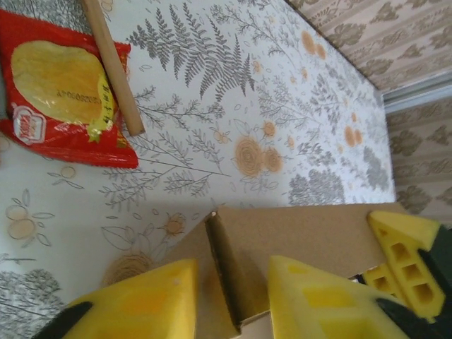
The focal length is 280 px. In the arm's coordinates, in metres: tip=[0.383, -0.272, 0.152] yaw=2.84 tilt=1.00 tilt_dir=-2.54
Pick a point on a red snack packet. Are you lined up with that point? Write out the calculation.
Red snack packet: pixel (63, 112)
Spot straight below the gripper: (233, 270)
Offset right in the image ~ -0.039 m
Offset up in the image ~ 0.086 m
Image right, in the arm's axes = (cos(yaw), sin(yaw)) = (cos(2.84), sin(2.84)) = (-0.955, 0.297)
Image up, in the arm's axes = (-sin(yaw), cos(yaw)) = (-0.297, -0.955)
Move = offset right * image right + offset up * image up = -0.039 * (-0.955, 0.297) + 0.086 * (-0.297, -0.955) = (0.012, -0.094) m
Goal = tip + move = (0.383, -0.272) + (0.012, -0.094) = (0.395, -0.366) m
Distance to move = sqrt(0.012**2 + (-0.094)**2) = 0.095 m
Lined up (within 0.02 m)? 0.095 >= 0.02, so no
